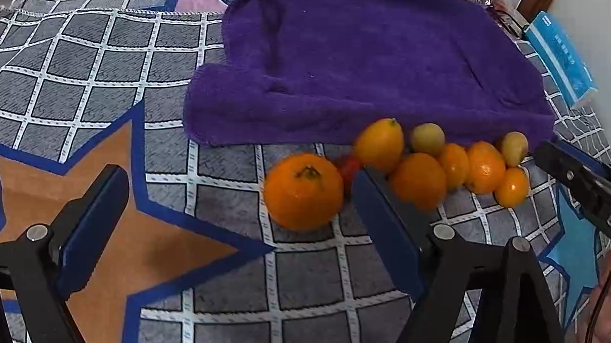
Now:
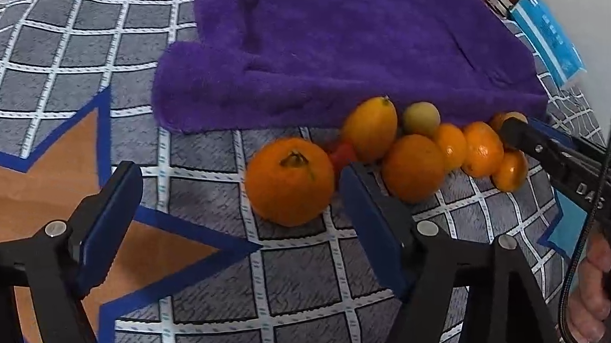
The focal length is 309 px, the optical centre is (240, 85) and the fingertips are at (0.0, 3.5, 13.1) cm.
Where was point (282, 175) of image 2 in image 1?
[296, 186]
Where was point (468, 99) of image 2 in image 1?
[474, 119]
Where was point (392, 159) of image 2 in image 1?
[399, 176]
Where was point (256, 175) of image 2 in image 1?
[274, 185]
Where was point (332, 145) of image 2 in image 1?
[342, 161]
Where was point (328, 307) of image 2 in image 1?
[331, 305]
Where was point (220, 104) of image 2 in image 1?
[244, 121]
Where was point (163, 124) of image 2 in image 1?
[192, 137]
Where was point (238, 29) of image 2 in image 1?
[262, 52]
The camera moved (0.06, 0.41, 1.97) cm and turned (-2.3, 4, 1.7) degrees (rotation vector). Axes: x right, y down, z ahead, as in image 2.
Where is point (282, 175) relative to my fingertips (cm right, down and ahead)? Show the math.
Same point in image 1: (296, 186)
Lens distortion: small
Corrected for the turn = (296, 186) rotated by (2.3, -4, -1.7) degrees = (276, 170)
Shift in x = 276 − 282 = -6 px, too small to triangulate
Estimated depth ≈ 12.8 cm
Right of the camera ≈ 1.8 cm
Down from the camera ≈ 3.9 cm
Offset = (right, down, depth) − fingertips = (1.8, 3.9, 12.8) − (0.0, 3.5, 13.1) = (1.8, 0.4, -0.3) cm
Between the fingers? yes
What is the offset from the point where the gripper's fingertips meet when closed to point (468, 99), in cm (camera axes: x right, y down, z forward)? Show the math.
Same point in image 1: (474, 119)
Lens distortion: too large to triangulate
Estimated depth ≈ 17.8 cm
Right of the camera ≈ 16.4 cm
Down from the camera ≈ 1.0 cm
Offset = (right, down, depth) − fingertips = (16.4, 1.0, 17.8) − (0.0, 3.5, 13.1) = (16.4, -2.5, 4.7) cm
Between the fingers? no
